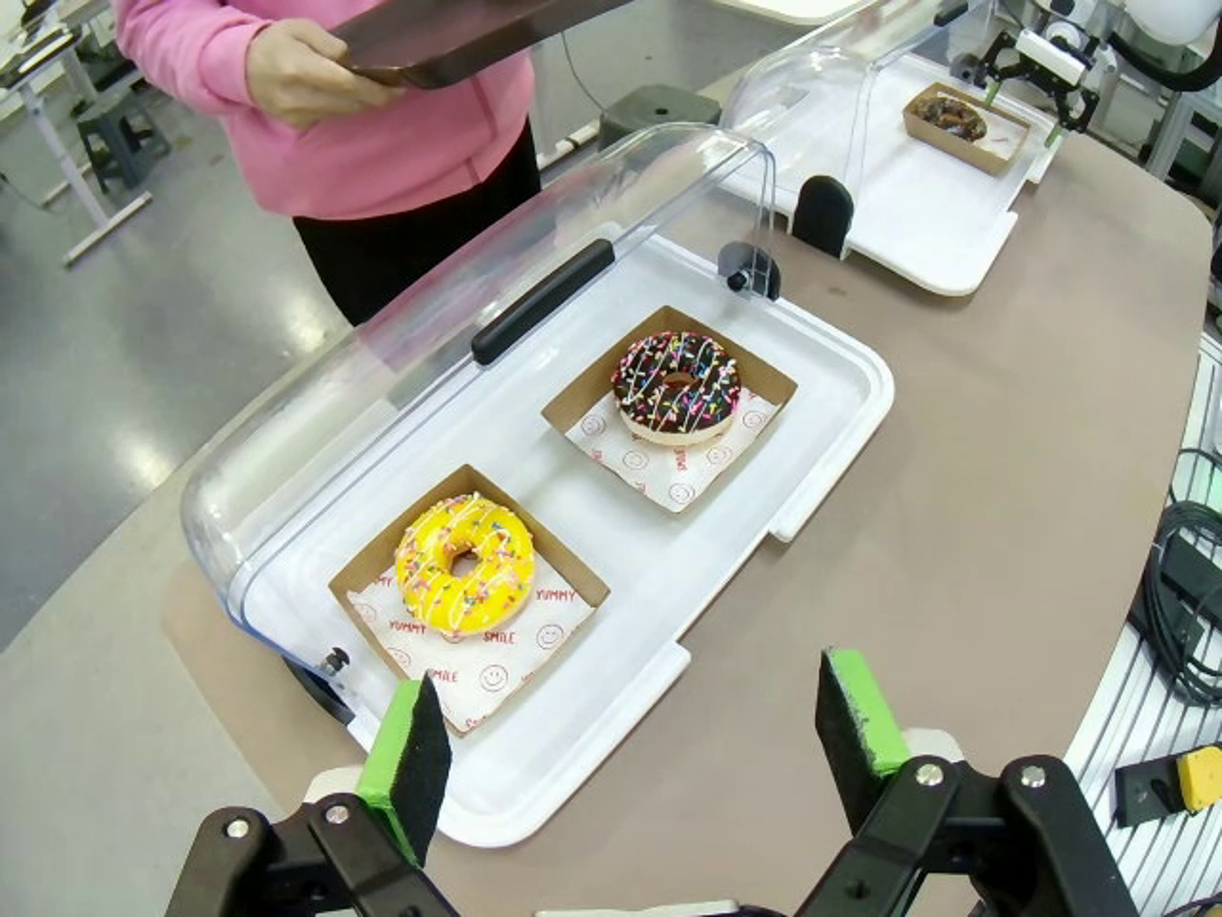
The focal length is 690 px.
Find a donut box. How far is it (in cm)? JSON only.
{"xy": [995, 151], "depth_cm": 68.8}
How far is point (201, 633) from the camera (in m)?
0.461
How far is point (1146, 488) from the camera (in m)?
0.467
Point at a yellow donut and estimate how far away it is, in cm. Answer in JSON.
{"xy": [472, 602], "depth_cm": 42.1}
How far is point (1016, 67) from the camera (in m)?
0.597
